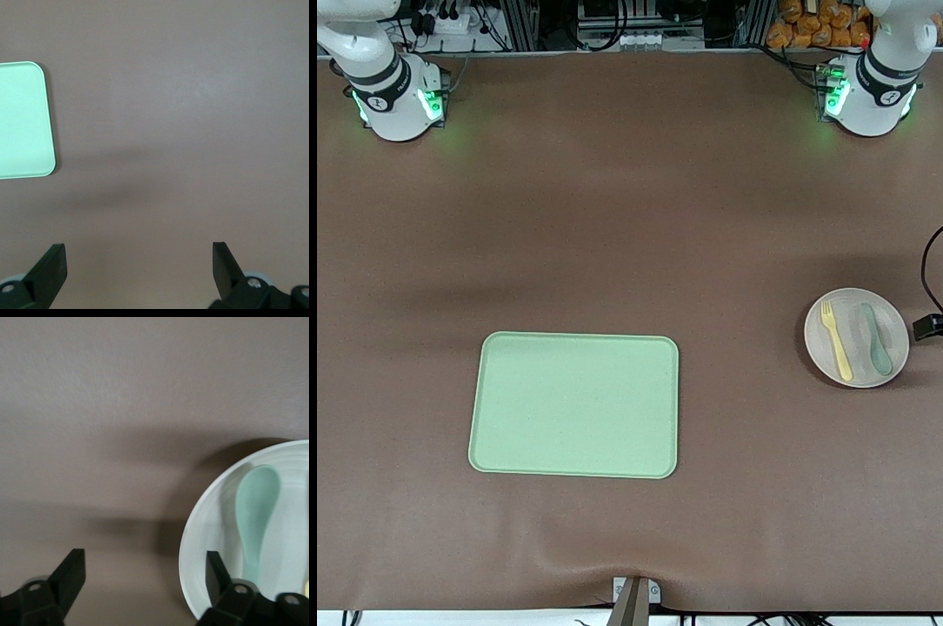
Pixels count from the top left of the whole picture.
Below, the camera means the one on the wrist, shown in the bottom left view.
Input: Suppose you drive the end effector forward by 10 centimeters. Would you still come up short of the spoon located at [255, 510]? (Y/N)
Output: N
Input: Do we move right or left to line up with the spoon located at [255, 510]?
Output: From what I can see, right.
